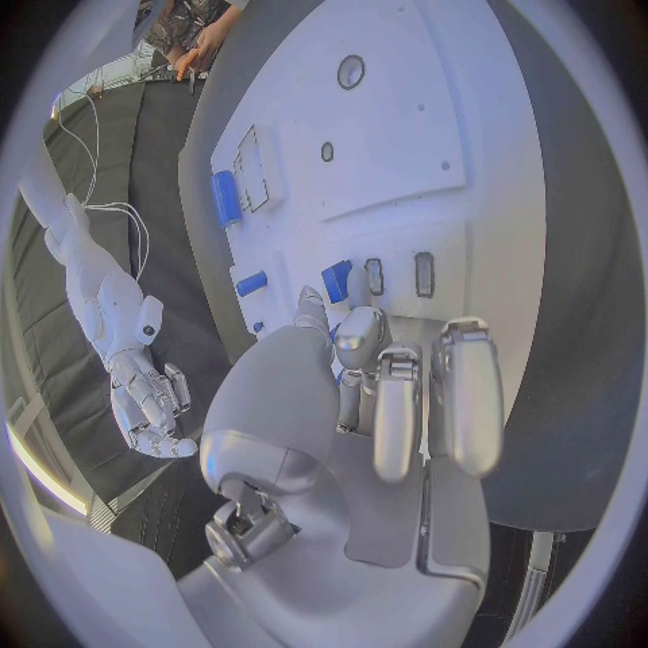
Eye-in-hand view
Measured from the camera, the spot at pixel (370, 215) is 0.116 m away.
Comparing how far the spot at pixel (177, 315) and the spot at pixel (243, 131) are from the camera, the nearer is the spot at pixel (243, 131).
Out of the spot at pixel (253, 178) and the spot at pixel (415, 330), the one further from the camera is the spot at pixel (253, 178).
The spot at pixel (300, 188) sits 0.144 m from the camera.
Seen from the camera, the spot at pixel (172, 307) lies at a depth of 0.788 m.
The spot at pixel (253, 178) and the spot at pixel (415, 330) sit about 0.197 m from each other.
